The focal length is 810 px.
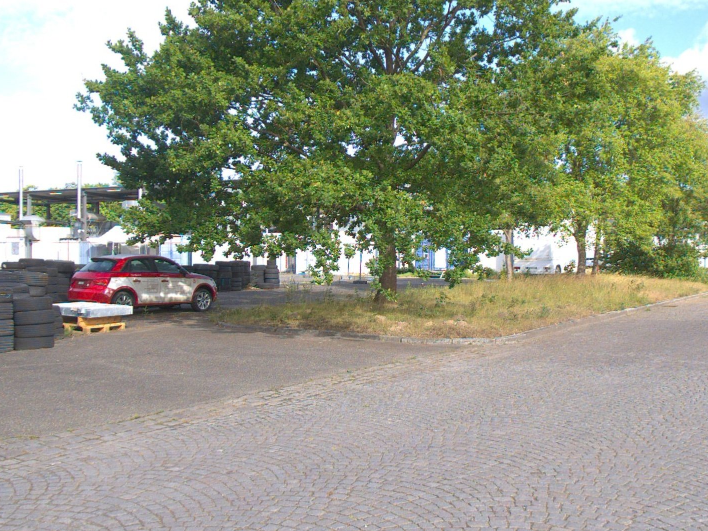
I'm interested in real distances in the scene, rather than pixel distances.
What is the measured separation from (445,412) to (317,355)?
4.87 meters

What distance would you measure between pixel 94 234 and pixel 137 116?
215 ft

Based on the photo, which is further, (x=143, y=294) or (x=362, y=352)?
(x=143, y=294)

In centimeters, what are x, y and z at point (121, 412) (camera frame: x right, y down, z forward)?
(-226, 136, 801)

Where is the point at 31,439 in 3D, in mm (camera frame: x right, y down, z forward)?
(-2709, 1395, 6925)

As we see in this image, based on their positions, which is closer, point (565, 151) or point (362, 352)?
point (362, 352)

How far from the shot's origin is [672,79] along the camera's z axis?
3172 cm

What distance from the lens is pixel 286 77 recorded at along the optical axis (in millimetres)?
17275

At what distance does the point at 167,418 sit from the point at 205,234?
8941 mm

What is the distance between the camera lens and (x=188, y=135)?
53.5ft

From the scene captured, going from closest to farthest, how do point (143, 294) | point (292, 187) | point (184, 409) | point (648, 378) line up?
point (184, 409), point (648, 378), point (292, 187), point (143, 294)

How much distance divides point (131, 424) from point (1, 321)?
6303 millimetres

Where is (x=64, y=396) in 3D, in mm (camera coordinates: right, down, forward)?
(-3147, 1356, 8963)

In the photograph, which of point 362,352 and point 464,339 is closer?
point 362,352

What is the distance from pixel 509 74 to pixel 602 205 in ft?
49.0

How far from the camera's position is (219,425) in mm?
7535

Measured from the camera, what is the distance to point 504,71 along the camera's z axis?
54.4 feet

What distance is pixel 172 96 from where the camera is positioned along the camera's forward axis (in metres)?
15.1

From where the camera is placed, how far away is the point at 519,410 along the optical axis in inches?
319

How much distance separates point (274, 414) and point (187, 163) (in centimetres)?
749

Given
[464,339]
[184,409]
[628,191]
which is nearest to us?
[184,409]

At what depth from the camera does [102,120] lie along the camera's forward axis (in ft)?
49.1

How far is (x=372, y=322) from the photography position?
638 inches
